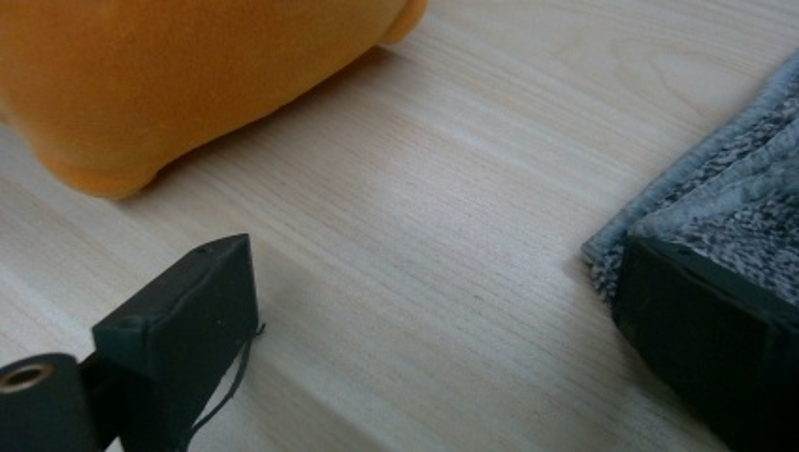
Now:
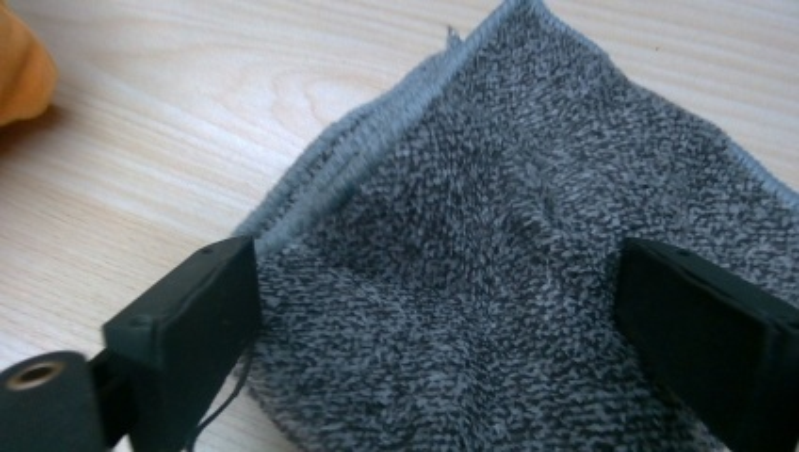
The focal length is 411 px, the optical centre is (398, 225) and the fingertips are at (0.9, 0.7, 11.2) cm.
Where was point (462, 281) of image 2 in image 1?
out of view
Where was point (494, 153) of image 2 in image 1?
out of view
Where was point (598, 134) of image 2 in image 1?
out of view
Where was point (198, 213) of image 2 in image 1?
[558, 165]
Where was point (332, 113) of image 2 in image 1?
[688, 88]
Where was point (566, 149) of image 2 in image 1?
out of view
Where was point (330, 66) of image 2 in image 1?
[672, 40]
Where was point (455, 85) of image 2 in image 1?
out of view
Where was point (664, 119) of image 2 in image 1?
out of view
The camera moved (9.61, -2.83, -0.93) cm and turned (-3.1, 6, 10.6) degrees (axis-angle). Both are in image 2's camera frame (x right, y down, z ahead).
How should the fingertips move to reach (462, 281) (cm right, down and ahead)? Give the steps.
In image 1: out of view, so can't triangulate
Estimated depth: about 9.6 cm
Right of the camera = (x - centre x) * depth / focal length = (462 - 398) * 9.6 / 411 = 1.5 cm
Down from the camera = (y - centre y) * depth / focal length = (281 - 225) * 9.6 / 411 = 1.3 cm
From the fingertips = (right, down, depth) - fingertips = (1.5, 1.3, 9.6) - (0.9, 0.7, 11.2) = (0.6, 0.6, -1.6) cm
Between the fingers? yes
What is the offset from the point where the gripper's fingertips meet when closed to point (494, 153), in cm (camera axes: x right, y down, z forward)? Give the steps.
In image 1: out of view, so can't triangulate
Estimated depth: about 10.7 cm
Right of the camera = (x - centre x) * depth / focal length = (494 - 398) * 10.7 / 411 = 2.5 cm
Down from the camera = (y - centre y) * depth / focal length = (153 - 225) * 10.7 / 411 = -1.9 cm
From the fingertips = (right, down, depth) - fingertips = (2.5, -1.9, 10.7) - (0.9, 0.7, 11.2) = (1.6, -2.6, -0.5) cm
Between the fingers? no
